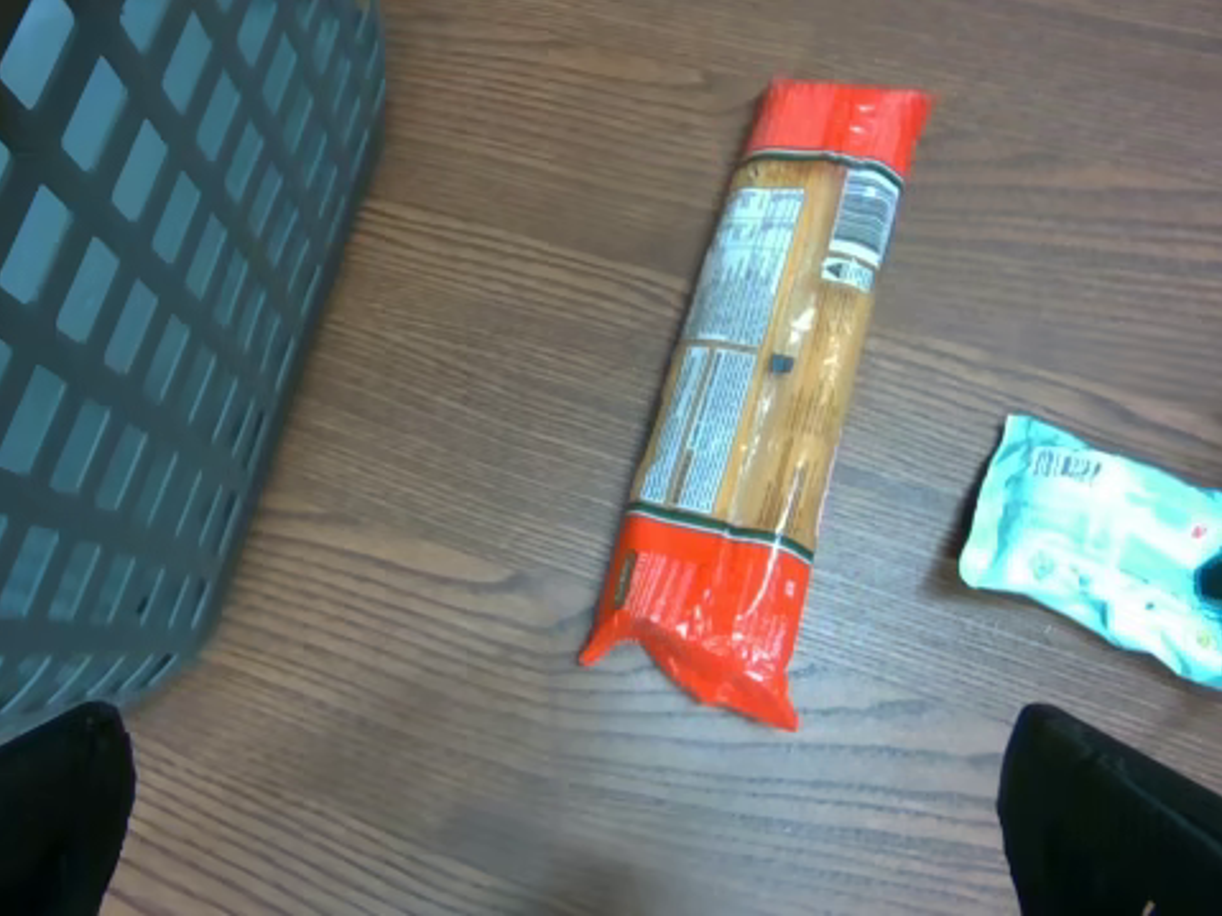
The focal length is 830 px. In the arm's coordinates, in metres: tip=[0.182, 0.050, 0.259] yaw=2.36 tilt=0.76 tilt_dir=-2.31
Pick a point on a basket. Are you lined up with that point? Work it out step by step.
Basket: at (52, 177)
Where the gripper would land if lowered straight down: (574, 724)
Gap right in the image ≈ -0.114 m
Gap up in the image ≈ 0.118 m
Image right, in the arm's axes = (cos(yaw), sin(yaw)) = (cos(2.36), sin(2.36)) = (-0.710, 0.704)
Image up, in the arm's axes = (-sin(yaw), cos(yaw)) = (-0.704, -0.710)
Move = gap right × image right + gap up × image up = -0.114 × (-0.710, 0.704) + 0.118 × (-0.704, -0.710) = (-0.002, -0.164) m
Goal = tip + move = (0.182, 0.050) + (-0.002, -0.164) = (0.180, -0.114) m
Distance to move = √((-0.002)² + (-0.164)²) = 0.164 m
Lined up (within 0.02 m)? 0.164 ≥ 0.02, so no
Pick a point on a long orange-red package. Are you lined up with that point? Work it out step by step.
Long orange-red package: at (705, 593)
Where the gripper would land if lowered straight down: (574, 724)
Gap right in the image ≈ 0.052 m
Gap up in the image ≈ 0.050 m
Image right, in the arm's axes = (cos(yaw), sin(yaw)) = (cos(2.36), sin(2.36)) = (-0.710, 0.704)
Image up, in the arm's axes = (-sin(yaw), cos(yaw)) = (-0.704, -0.710)
Move = gap right × image right + gap up × image up = 0.052 × (-0.710, 0.704) + 0.050 × (-0.704, -0.710) = (-0.072, 0.001) m
Goal = tip + move = (0.182, 0.050) + (-0.072, 0.001) = (0.110, 0.051) m
Distance to move = √((-0.072)² + 0.001²) = 0.072 m
Lined up (within 0.02 m)? 0.072 ≥ 0.02, so no
